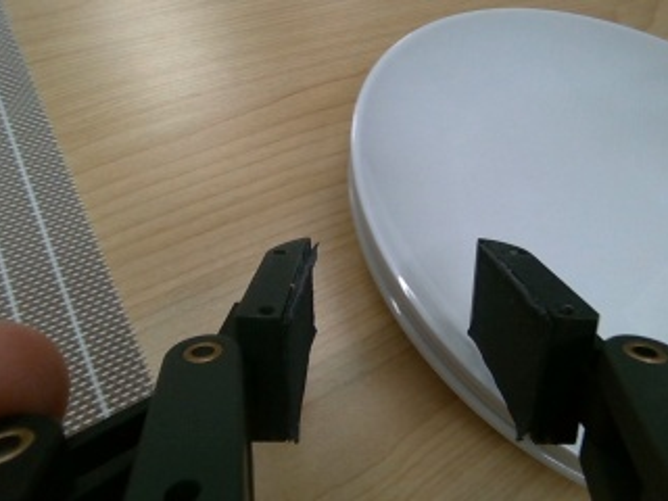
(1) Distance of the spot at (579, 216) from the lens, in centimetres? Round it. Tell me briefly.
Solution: The spot at (579, 216) appears at a camera distance of 17 cm.
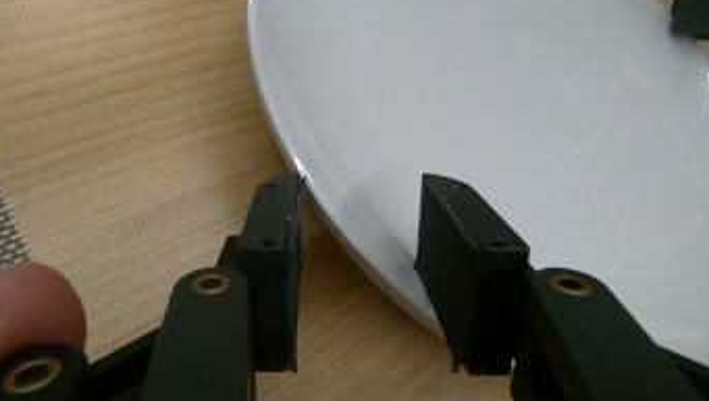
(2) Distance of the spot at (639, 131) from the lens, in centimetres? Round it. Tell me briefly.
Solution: The spot at (639, 131) appears at a camera distance of 20 cm.
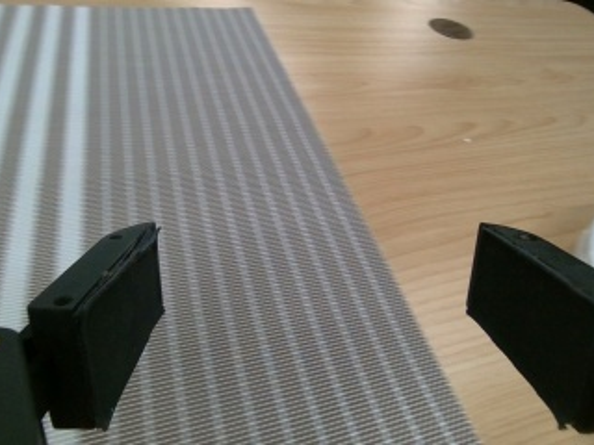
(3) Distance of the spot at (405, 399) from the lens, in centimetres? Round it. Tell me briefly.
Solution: The spot at (405, 399) appears at a camera distance of 17 cm.
